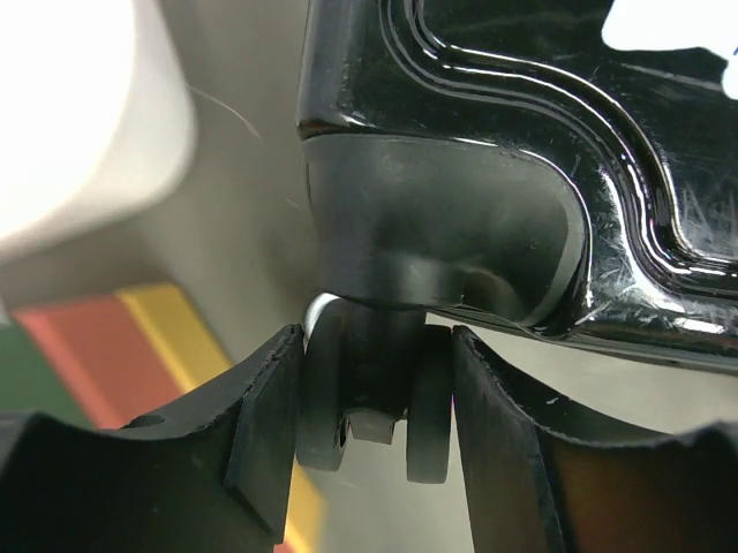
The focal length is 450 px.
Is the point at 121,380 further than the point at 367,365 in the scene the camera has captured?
Yes

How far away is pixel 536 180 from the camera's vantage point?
0.381 ft

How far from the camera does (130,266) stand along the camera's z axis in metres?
0.339

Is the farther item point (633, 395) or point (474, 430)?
point (633, 395)

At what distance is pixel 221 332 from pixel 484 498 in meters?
0.286

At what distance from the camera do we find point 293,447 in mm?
112

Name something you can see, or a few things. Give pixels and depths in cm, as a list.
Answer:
- glossy black shell (519, 138): 11.4 cm
- black double wheel (374, 391): 13.1 cm

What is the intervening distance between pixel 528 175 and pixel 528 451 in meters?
0.075

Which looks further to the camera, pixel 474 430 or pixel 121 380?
pixel 121 380

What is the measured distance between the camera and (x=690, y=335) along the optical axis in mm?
114

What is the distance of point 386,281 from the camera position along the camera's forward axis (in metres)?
0.122

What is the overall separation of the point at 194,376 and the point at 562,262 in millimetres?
247

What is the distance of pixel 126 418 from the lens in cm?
21.0

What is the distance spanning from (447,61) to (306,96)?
0.126ft

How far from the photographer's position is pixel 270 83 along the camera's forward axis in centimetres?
32.6

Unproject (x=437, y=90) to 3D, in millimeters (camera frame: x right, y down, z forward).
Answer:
(16, -48, 114)

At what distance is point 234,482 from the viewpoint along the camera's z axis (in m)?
0.069

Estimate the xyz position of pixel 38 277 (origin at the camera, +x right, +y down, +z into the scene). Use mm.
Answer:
(-264, 2, 342)
